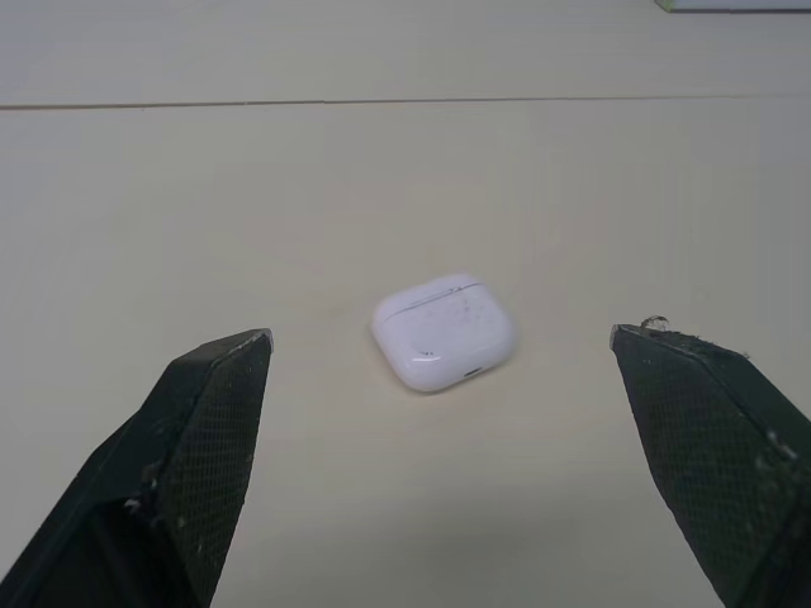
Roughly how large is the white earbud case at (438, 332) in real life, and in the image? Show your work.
True size ≈ 5.0 cm
Edges: (385, 356), (499, 306)
Size in the image = √((499 - 385)² + (356 - 306)²) = 124 px
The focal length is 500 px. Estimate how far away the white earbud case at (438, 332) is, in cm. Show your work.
Distance from the camera = focal length · true size / size in the image = 500 · 5.0 / 124 = 20.2 cm
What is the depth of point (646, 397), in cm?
8.8
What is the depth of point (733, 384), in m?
0.068
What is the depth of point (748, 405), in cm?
6.4
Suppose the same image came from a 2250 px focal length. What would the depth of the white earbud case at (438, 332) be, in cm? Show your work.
Distance from the camera = focal length · true size / size in the image = 2250 · 5.0 / 124 = 90.7 cm
